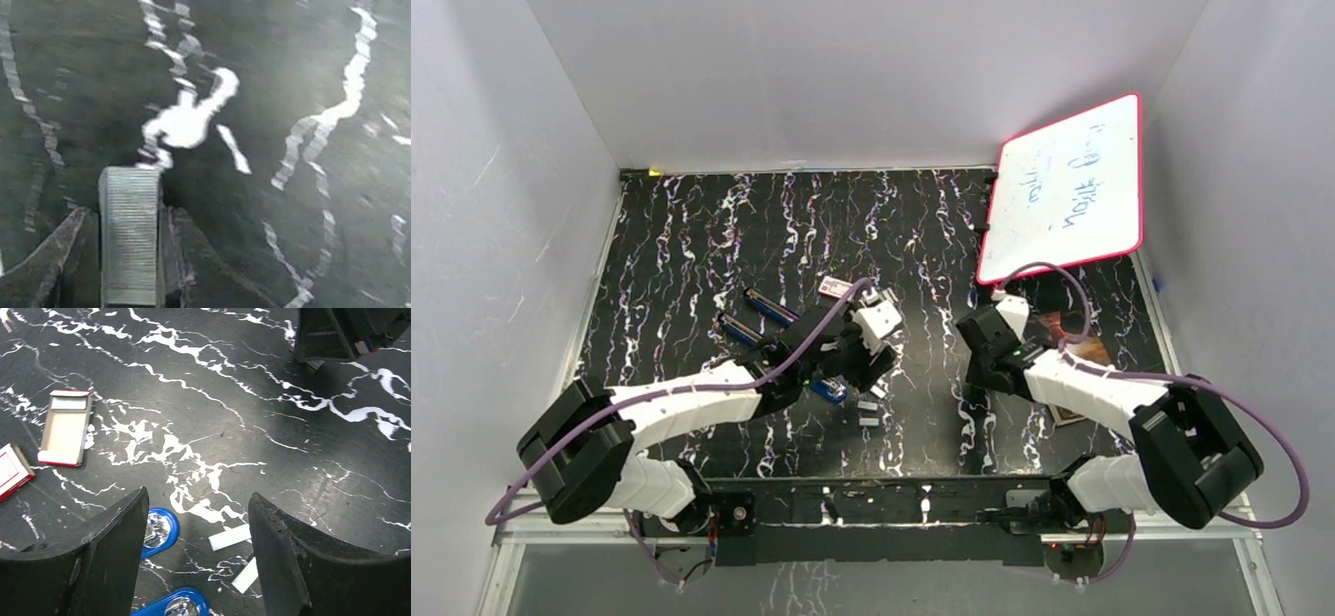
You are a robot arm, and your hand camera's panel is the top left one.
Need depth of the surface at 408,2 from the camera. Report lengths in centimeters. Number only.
13.8
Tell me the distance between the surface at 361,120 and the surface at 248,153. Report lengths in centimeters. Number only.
2.5
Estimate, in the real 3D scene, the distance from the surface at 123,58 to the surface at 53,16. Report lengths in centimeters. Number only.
1.7
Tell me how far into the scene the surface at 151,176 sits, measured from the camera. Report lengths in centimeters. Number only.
14.9
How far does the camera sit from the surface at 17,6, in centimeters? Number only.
13.9
